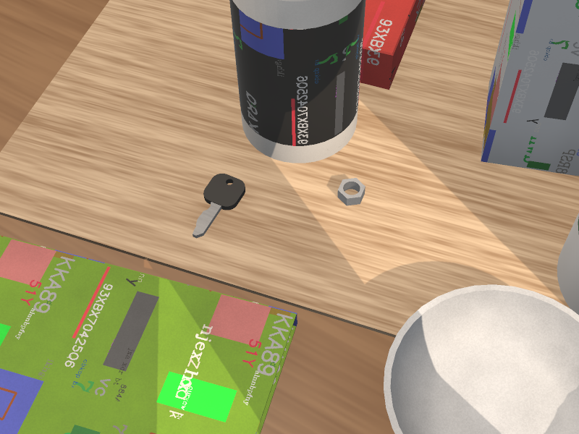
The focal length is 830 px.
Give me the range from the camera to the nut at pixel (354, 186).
17.5 inches
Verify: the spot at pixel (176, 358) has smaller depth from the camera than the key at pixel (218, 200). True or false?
true
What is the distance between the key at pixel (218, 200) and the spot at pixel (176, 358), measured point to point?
3.8 inches
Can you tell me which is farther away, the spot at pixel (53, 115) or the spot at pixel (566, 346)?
the spot at pixel (53, 115)
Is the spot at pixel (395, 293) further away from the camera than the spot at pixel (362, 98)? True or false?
false
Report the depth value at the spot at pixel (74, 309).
15.7 inches
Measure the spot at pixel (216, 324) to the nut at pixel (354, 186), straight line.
4.3 inches
